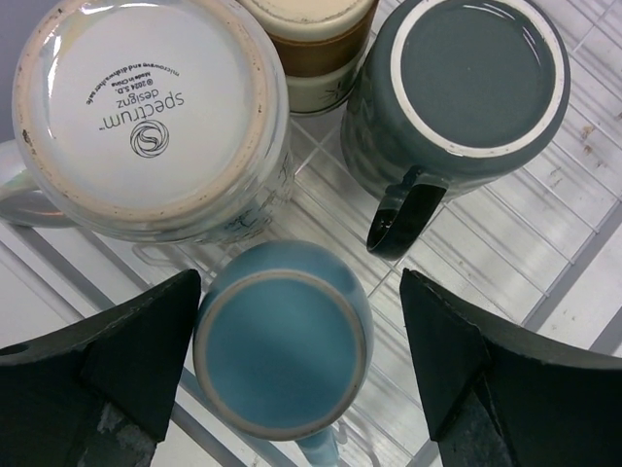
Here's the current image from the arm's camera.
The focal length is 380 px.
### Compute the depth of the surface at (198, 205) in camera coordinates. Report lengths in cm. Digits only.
11.4

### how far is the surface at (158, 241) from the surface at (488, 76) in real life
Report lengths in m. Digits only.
0.140

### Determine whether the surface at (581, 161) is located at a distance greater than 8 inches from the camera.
yes

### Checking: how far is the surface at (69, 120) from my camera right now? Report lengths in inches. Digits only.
4.5

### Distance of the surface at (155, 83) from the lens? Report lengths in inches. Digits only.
4.6

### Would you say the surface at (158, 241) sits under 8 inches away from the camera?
yes

